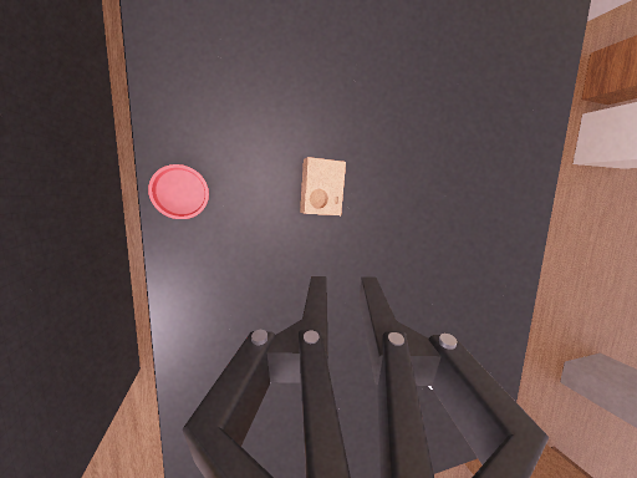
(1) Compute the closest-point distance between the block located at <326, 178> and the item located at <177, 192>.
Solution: 5.4 inches.
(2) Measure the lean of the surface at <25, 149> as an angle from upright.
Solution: 0 degrees.
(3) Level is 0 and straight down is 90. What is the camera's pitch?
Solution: 70 degrees.
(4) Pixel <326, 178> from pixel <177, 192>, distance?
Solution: 8.5 inches.
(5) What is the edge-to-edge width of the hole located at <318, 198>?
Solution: 1.2 inches.
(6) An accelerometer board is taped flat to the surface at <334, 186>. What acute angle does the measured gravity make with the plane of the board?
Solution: 90 degrees.
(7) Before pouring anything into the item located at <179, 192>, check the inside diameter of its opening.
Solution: 2.6 inches.
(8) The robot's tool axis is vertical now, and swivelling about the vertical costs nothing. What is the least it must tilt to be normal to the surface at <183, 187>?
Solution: 0 degrees.
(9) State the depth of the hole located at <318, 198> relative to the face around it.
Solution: 0.6 inches.
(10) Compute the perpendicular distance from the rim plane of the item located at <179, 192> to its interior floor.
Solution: 0.4 inches.
